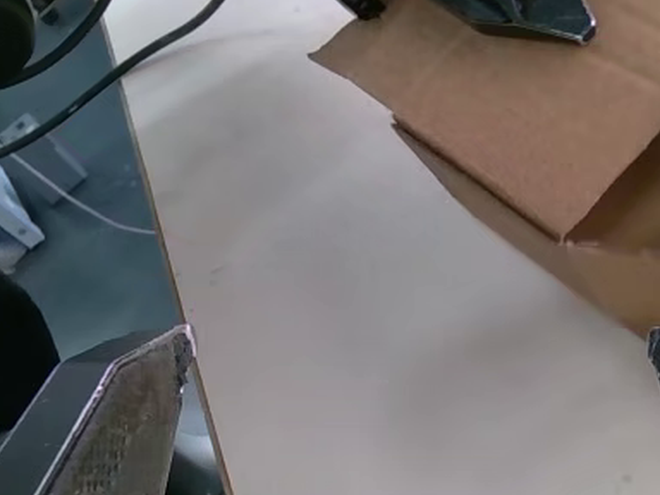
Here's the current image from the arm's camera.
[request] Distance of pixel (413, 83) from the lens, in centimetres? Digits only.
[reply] 17.2
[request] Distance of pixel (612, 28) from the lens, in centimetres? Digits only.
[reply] 15.0
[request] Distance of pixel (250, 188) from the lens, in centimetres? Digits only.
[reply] 29.5
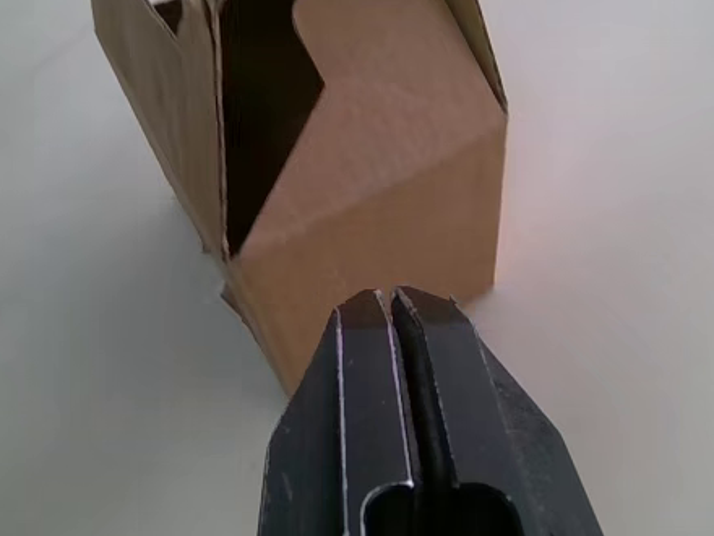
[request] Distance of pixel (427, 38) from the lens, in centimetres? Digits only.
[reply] 14.1
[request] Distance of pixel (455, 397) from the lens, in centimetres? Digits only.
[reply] 6.7
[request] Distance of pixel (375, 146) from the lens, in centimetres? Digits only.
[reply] 13.7
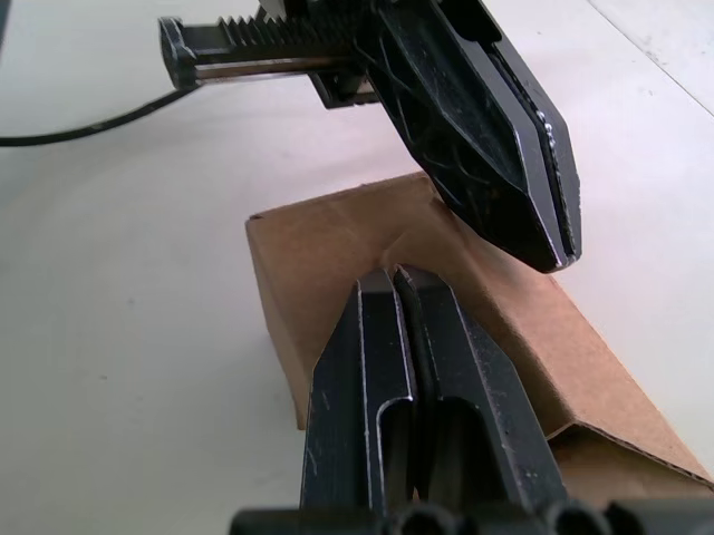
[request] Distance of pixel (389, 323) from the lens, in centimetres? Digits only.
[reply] 7.5
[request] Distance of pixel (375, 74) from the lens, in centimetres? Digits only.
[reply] 10.5
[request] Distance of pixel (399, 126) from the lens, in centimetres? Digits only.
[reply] 10.2
